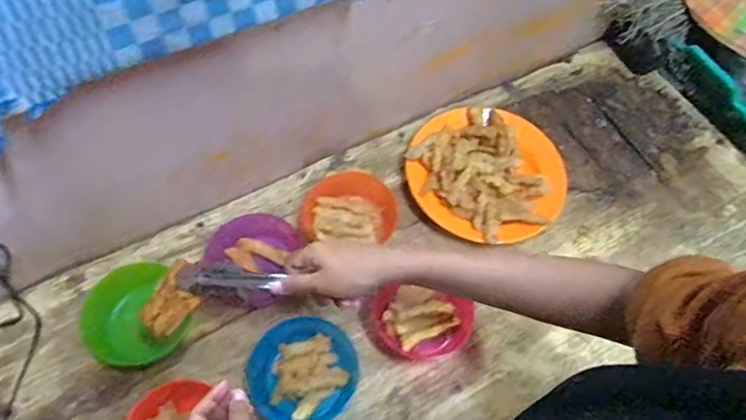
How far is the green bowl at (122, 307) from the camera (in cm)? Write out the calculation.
Edges: (78, 318), (192, 318)
Physical size ≈ 13.0 cm
Size in the image = 192 - 78 = 114 px
Focal length ≈ 550 px
Distance = focal length · physical size / size in the image = 550 · 13.0 / 114 = 62.7 cm
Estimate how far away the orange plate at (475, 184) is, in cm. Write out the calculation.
Edges: (404, 173), (567, 173)
Physical size ≈ 22.1 cm
Size in the image = 567 - 404 = 163 px
Distance = focal length · physical size / size in the image = 550 · 22.1 / 163 = 74.6 cm
